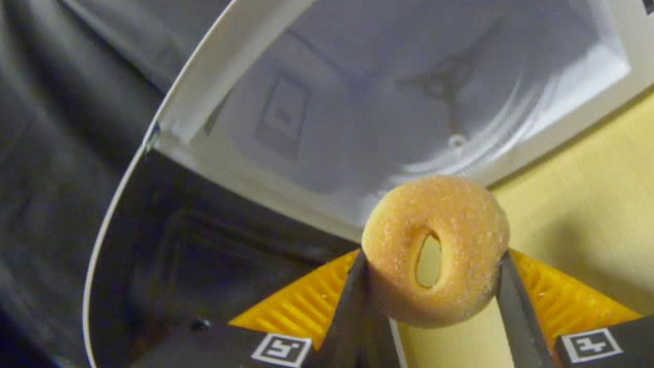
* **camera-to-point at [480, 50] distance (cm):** 27.6
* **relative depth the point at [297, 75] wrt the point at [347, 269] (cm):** 23.2
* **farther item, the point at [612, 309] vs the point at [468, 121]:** point at [468, 121]
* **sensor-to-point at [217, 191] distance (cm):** 24.3
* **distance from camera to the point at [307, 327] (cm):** 9.8
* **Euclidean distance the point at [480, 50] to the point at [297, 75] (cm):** 21.0
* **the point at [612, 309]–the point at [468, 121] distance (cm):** 21.8
